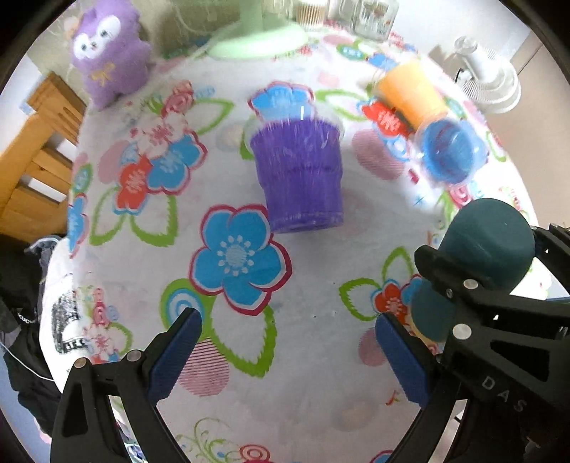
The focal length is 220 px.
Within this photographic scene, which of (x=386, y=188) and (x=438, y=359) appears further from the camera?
(x=386, y=188)

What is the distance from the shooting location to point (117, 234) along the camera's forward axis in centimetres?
18.3

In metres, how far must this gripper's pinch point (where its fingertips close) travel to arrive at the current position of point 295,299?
0.046

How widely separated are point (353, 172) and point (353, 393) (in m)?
0.208

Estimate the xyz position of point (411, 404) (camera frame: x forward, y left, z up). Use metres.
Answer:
(0.155, -0.128, -0.160)

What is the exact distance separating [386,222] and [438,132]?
0.120m

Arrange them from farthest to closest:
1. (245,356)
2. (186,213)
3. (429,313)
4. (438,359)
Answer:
(186,213) > (245,356) > (429,313) > (438,359)

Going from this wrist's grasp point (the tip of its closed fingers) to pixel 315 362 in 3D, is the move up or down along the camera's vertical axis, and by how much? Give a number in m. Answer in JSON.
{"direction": "down", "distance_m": 0.061}

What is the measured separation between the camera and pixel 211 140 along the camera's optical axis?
0.667ft

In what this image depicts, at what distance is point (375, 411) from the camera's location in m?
0.155

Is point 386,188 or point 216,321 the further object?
point 386,188

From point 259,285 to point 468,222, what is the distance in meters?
0.155

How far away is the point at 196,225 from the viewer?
0.186 metres

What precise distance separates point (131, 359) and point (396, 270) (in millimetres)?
201

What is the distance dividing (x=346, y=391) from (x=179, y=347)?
6.02 inches

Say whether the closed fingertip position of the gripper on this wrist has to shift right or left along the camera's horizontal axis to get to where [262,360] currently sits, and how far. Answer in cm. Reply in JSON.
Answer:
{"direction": "left", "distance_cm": 2.0}

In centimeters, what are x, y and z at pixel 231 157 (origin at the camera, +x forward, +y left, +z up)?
(19.9, 5.6, 9.0)

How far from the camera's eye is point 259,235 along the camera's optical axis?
185 mm

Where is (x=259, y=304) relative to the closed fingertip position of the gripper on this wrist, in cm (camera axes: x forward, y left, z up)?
(4.4, 2.2, -1.1)

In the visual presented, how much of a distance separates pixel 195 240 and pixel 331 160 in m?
0.132

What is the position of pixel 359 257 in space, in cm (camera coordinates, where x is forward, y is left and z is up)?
(18.2, -6.3, -0.8)

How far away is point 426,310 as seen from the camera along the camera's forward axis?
0.127m

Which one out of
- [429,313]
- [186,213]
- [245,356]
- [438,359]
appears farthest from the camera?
[186,213]

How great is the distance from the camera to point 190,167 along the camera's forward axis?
197mm

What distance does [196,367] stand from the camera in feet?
0.534

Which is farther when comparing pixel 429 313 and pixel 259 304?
pixel 259 304

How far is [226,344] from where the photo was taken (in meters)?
0.168
